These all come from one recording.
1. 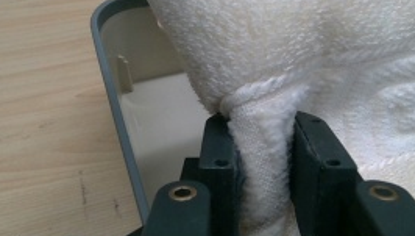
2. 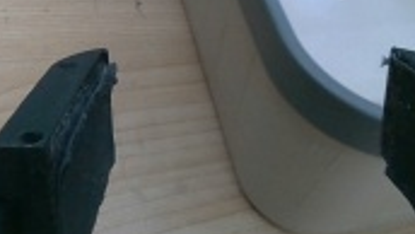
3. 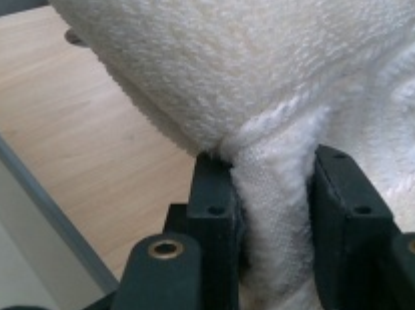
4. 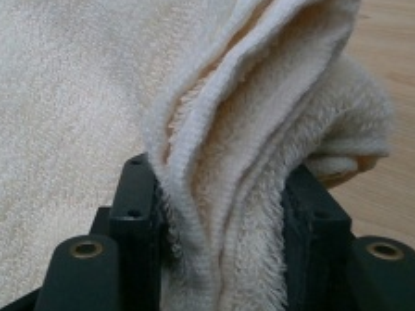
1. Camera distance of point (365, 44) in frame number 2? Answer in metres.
Close to 0.274 meters.
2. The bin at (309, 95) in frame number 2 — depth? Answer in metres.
The depth is 0.135 meters.
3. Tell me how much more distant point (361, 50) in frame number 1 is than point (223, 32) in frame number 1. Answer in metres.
Point (361, 50) in frame number 1 is 0.022 meters farther back.
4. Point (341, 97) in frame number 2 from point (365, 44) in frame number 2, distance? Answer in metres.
Roughly 0.156 meters.
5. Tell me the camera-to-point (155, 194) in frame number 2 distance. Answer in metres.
0.206 meters or so.
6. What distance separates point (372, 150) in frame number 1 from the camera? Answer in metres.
I'd say 0.120 meters.
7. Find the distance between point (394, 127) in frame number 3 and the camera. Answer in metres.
About 0.118 meters from the camera.
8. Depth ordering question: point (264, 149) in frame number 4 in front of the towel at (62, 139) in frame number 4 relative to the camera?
Yes.
